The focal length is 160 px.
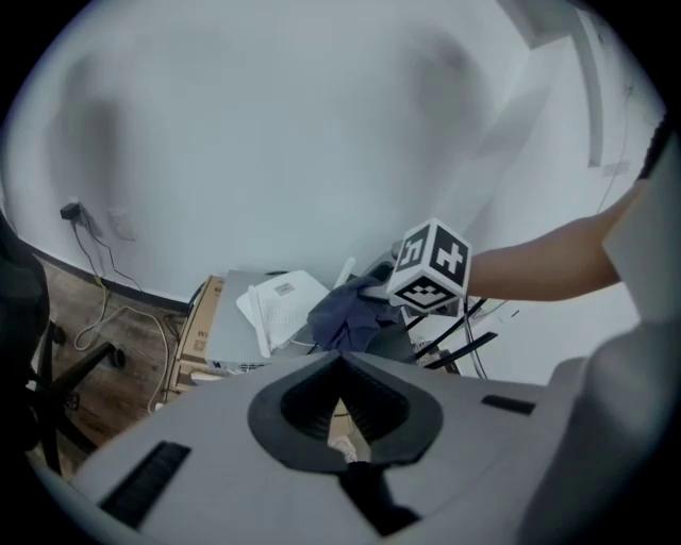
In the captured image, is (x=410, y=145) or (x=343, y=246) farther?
(x=343, y=246)

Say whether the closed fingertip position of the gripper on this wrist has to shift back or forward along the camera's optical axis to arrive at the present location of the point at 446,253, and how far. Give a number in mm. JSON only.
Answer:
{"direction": "forward", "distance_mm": 33}

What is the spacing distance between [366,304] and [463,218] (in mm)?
422

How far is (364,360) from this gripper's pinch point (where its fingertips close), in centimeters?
1.8

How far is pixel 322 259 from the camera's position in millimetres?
451

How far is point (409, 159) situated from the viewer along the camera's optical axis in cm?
30.0

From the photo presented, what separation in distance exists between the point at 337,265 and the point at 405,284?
32.6 centimetres

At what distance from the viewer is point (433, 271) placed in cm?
13.6

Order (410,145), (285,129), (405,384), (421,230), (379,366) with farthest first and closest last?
(410,145) > (285,129) > (421,230) > (379,366) > (405,384)

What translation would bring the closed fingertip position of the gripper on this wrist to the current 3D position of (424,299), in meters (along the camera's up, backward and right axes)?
(0.023, -0.059, 0.086)

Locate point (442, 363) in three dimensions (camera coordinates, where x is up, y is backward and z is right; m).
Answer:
(-0.145, -0.210, 0.161)

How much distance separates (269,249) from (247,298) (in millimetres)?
167

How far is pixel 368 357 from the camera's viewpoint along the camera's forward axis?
98mm

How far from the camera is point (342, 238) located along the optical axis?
0.418 metres

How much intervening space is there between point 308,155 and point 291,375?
347mm

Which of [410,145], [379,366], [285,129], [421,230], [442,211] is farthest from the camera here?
[442,211]

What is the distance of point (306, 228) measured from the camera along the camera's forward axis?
38.0 centimetres

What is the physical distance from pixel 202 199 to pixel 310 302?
33.3 centimetres

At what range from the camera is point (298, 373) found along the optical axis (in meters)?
0.075

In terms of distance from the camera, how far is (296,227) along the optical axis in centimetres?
37.3

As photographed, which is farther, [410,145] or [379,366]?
[410,145]

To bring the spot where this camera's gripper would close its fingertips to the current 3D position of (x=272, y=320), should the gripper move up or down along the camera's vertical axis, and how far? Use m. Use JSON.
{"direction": "down", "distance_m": 0.028}

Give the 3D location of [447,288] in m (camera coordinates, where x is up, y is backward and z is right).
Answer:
(-0.016, -0.142, 0.106)

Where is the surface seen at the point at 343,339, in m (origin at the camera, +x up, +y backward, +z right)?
(-0.112, -0.259, 0.004)

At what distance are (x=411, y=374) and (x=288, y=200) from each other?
0.363 meters

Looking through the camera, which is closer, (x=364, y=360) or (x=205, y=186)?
(x=364, y=360)

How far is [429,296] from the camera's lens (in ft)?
0.530
